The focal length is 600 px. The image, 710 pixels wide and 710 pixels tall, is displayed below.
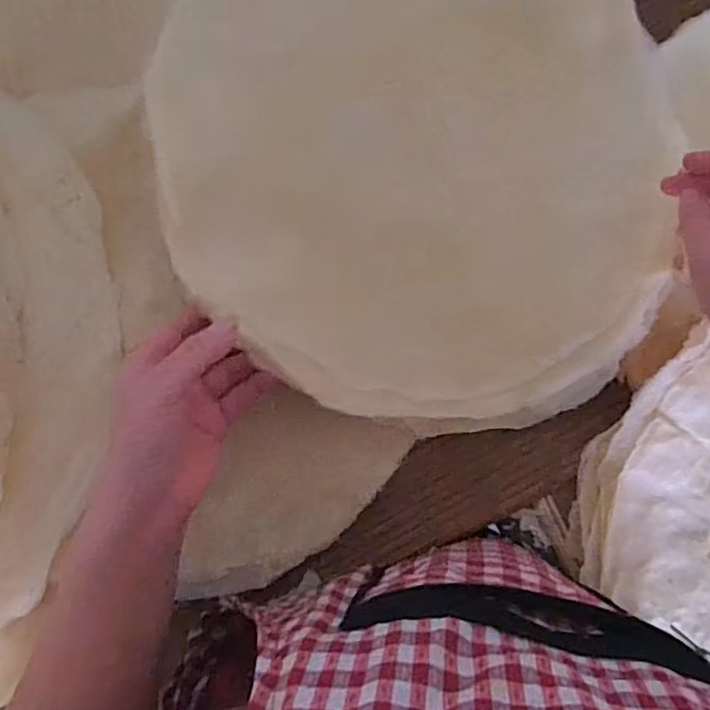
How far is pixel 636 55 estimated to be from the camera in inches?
16.01

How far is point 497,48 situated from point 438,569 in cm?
34.2

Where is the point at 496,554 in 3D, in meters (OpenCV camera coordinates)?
(0.092, 0.128, 0.379)

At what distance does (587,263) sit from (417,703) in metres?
0.290

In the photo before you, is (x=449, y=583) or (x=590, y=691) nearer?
(x=590, y=691)

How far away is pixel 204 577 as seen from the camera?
407 mm

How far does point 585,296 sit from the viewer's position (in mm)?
395

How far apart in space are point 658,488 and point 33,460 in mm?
428

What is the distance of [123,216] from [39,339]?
0.315 feet

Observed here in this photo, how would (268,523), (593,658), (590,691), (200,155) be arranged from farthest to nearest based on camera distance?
(268,523)
(200,155)
(593,658)
(590,691)

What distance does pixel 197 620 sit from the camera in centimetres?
40.1

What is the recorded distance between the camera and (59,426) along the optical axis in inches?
15.80

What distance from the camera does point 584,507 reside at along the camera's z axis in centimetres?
42.4

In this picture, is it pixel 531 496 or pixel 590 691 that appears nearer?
pixel 590 691

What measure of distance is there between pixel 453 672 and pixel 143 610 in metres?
0.167

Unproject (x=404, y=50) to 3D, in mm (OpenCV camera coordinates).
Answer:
(35, -207, 402)

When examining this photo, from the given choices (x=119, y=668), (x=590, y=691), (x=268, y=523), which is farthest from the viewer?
(x=268, y=523)

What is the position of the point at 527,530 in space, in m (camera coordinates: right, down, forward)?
(0.129, 0.131, 0.435)

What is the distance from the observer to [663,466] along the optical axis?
418 mm

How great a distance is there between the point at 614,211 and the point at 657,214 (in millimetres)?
28

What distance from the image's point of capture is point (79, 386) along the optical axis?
1.325 feet

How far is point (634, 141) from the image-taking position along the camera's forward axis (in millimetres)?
402

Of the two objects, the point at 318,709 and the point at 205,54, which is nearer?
the point at 318,709
